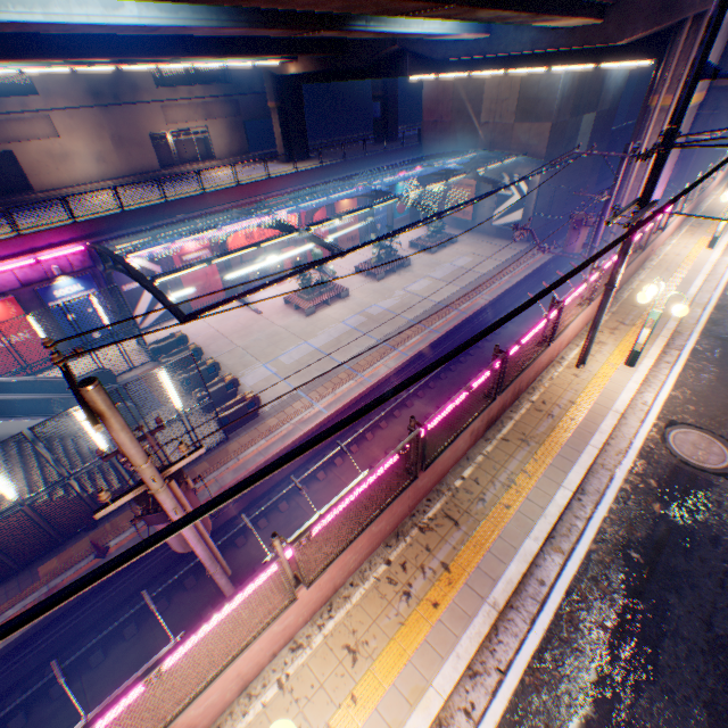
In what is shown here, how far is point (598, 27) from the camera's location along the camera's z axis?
631 inches

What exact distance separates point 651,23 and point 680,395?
53.5ft

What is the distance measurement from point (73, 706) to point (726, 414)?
18966mm

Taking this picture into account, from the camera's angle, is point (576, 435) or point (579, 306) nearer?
point (576, 435)

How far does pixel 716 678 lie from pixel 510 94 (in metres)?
35.1

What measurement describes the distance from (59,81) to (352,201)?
2674cm

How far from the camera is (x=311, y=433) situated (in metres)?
17.0

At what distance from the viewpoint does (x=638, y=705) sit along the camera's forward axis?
4738 mm

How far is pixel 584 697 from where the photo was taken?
4.82 metres

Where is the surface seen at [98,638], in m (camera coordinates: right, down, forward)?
(-8.32, 8.60, 11.40)

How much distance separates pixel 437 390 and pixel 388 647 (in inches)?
611

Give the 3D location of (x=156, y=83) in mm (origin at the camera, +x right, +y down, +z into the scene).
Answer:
(-20603, -27828, 36125)

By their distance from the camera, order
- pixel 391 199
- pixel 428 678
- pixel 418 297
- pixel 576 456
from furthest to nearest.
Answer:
pixel 418 297
pixel 391 199
pixel 576 456
pixel 428 678

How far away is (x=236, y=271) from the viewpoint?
27.2 meters

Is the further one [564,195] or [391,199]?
[564,195]

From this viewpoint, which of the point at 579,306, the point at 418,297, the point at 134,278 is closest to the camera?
the point at 579,306

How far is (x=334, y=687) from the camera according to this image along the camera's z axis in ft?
16.0

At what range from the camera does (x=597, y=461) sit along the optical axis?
7.66m

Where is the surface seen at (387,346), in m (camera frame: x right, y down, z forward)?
(1.37, -1.04, 21.45)

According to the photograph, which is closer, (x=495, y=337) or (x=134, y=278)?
(x=134, y=278)

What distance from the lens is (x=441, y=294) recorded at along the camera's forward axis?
2616cm

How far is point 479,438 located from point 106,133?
44411 mm

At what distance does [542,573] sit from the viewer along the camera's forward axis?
6023mm
